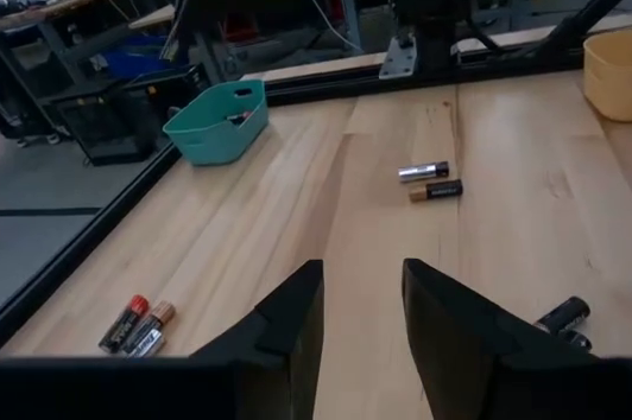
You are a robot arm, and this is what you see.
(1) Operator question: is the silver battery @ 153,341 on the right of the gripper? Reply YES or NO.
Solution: NO.
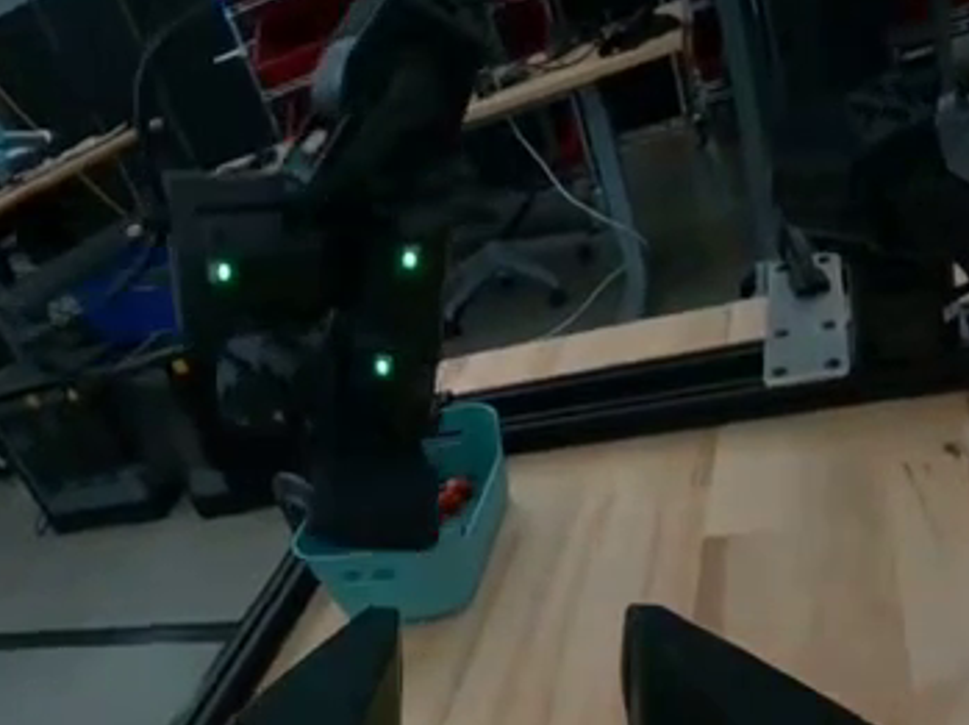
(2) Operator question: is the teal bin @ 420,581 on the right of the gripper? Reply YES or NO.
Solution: NO.
